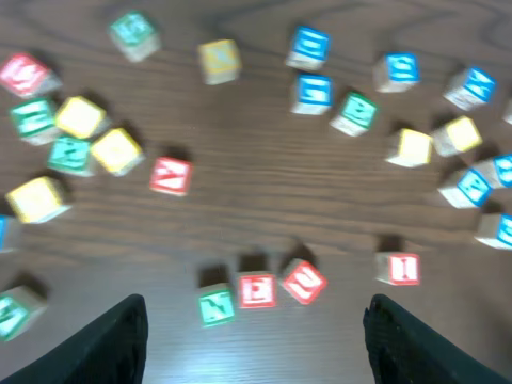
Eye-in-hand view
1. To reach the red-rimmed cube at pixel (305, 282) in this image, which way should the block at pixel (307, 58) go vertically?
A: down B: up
A
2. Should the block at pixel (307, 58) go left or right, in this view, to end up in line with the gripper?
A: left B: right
A
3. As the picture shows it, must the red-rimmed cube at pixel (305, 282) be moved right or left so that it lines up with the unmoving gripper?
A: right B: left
B
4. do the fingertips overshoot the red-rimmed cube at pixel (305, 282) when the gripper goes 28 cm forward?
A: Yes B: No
A
